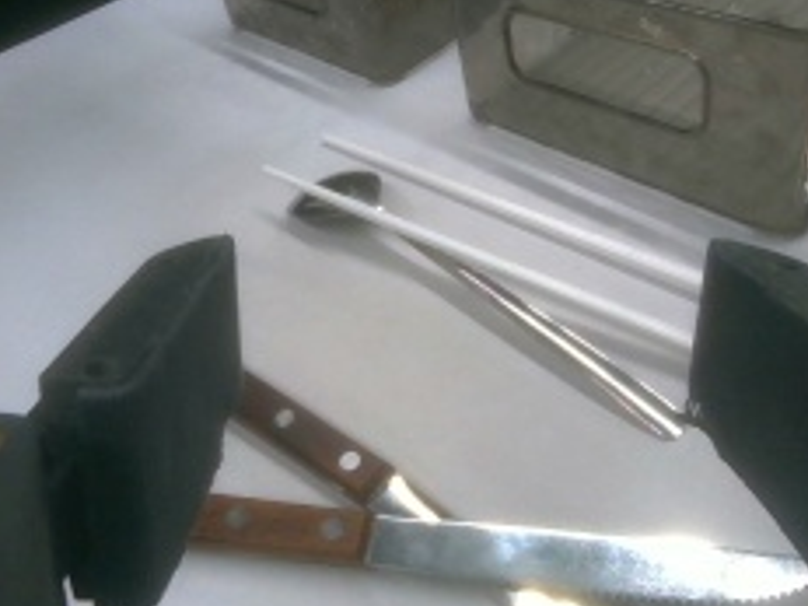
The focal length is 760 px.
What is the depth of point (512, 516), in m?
0.20
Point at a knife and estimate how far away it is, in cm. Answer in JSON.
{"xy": [669, 569], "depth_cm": 17.7}
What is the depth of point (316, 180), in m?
0.33
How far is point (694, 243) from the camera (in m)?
0.26
